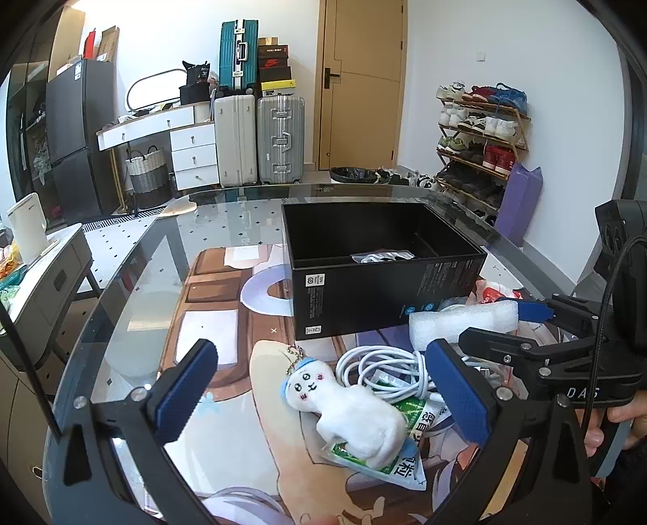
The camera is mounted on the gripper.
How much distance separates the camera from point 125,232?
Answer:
The z-distance from the camera to point 125,232 is 1.28 metres.
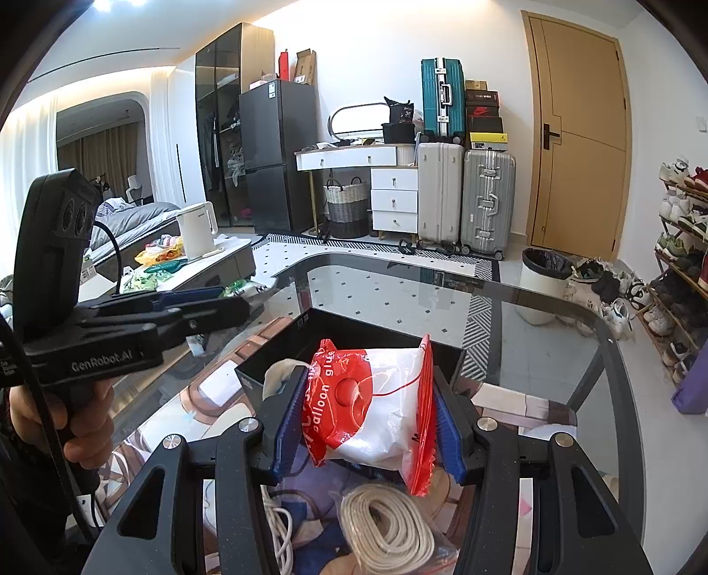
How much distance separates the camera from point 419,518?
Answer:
The z-distance from the camera to point 419,518 is 0.15 metres.
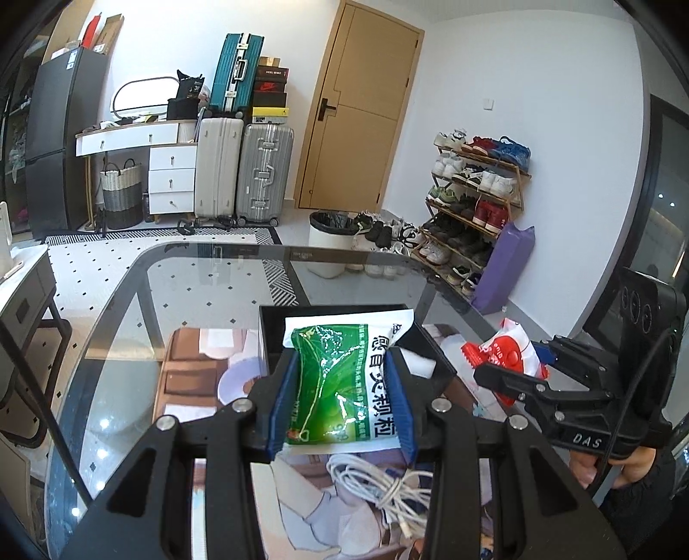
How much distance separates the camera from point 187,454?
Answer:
The z-distance from the camera to point 187,454 is 0.06 metres.
